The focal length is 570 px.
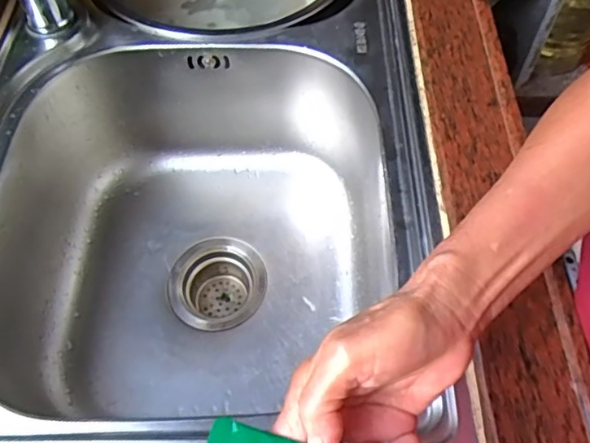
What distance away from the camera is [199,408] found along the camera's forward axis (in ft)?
1.911

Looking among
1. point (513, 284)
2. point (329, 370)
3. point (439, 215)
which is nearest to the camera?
point (329, 370)

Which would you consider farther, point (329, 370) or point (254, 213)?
point (254, 213)

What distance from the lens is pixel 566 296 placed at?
403 mm

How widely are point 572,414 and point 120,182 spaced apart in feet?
1.780

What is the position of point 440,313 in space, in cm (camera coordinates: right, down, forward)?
(7.2, 4.4, 28.2)

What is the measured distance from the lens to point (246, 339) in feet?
2.035

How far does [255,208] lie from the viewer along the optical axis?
70.6cm

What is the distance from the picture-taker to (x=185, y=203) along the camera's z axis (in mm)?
709

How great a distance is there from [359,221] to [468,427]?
0.319 meters

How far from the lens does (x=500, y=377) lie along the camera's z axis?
1.255 ft

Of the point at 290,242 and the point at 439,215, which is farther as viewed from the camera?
the point at 290,242

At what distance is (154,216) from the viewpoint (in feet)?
2.286

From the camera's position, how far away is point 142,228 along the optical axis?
0.688m

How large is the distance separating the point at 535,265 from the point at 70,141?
0.509 meters

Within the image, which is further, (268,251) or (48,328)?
(268,251)

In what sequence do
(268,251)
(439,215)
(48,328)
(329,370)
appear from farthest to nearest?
1. (268,251)
2. (48,328)
3. (439,215)
4. (329,370)

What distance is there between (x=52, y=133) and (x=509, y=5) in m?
1.318

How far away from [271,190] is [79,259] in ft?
0.776

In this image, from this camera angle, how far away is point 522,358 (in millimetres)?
389

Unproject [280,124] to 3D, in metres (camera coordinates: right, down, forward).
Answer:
(-0.017, -0.121, 0.689)

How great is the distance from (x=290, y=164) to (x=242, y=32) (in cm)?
18.8

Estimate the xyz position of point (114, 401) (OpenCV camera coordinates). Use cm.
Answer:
(-17.7, 17.4, 58.2)
